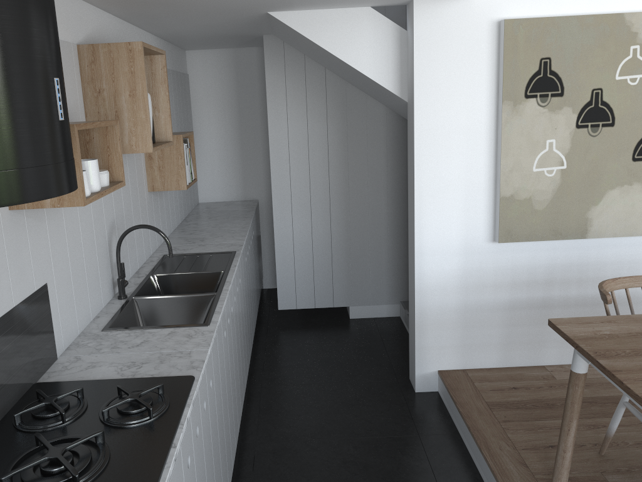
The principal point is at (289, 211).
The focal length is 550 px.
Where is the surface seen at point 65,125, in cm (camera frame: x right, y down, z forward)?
(-50, -19, 123)

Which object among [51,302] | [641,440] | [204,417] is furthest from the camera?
[641,440]

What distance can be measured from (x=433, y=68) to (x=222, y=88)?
250cm

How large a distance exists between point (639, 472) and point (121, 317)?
2364 mm

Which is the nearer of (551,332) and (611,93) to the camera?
(611,93)

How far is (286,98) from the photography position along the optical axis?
425cm

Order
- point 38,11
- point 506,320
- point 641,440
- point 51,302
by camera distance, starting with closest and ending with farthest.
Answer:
point 38,11 < point 51,302 < point 641,440 < point 506,320

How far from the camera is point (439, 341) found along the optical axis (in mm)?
3340

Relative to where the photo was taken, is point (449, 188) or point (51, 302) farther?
point (449, 188)

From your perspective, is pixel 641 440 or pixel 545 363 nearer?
pixel 641 440

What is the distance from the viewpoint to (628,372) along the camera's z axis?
1.76 meters

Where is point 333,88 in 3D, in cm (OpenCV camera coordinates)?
(34, -93, 423)

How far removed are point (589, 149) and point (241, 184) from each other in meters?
3.05

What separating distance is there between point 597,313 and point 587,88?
4.36ft

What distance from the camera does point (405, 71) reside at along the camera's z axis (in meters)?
3.19

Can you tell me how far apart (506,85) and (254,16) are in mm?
1482

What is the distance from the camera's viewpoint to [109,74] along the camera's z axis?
2.44 metres

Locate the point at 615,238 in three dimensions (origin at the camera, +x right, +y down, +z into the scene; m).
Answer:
(1.90, 0.16, 3.21)

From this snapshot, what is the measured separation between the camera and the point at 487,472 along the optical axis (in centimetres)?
254

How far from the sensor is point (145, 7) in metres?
2.78

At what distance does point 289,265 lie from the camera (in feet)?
14.8

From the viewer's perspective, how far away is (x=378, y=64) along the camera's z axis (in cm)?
319

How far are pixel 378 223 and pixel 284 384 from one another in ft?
5.00
